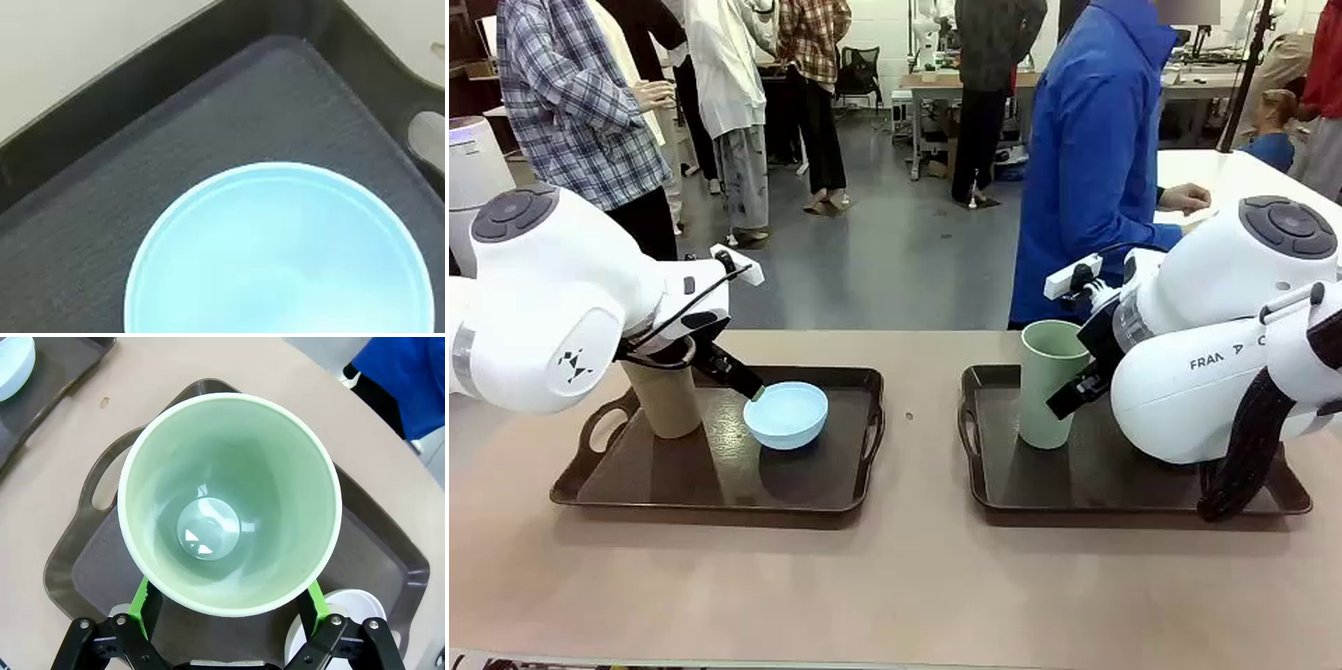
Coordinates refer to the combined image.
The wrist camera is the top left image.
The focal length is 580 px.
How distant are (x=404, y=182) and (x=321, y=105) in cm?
5.6

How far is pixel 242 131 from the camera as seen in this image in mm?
283

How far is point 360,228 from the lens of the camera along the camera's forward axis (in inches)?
8.36

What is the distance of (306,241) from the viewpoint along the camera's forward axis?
0.212 m

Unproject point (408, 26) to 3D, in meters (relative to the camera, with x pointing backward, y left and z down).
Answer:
(-0.309, -0.104, -0.080)

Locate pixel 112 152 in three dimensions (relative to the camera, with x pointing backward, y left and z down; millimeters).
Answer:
(-280, 53, -8)

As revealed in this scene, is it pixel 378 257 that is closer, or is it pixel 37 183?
pixel 378 257

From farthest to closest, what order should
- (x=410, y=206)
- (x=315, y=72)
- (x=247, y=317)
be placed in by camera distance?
(x=315, y=72)
(x=410, y=206)
(x=247, y=317)

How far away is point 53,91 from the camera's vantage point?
295mm

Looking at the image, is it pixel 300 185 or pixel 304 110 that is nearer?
pixel 300 185

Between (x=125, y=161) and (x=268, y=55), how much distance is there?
0.092 meters

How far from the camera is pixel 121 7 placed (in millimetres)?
312

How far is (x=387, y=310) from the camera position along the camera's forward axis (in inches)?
7.93

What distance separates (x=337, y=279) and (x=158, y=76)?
13.4cm

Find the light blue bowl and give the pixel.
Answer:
[280,311]

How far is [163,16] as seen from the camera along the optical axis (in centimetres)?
31.0

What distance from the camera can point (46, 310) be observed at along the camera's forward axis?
253mm

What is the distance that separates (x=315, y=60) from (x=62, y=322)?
0.182 m
